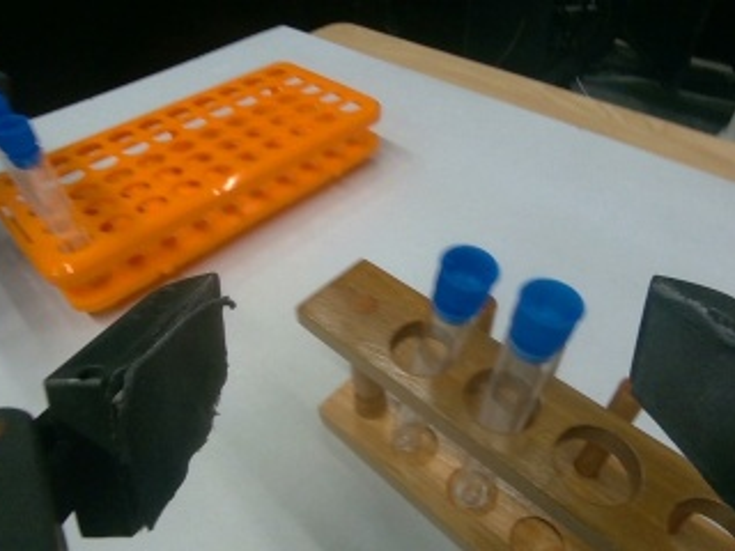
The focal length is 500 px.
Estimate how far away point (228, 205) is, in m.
0.322
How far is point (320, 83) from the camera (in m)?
0.390
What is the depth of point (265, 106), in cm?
37.0
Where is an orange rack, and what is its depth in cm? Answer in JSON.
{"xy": [194, 171], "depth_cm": 31.2}
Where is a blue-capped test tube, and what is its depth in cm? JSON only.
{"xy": [469, 274], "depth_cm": 13.8}
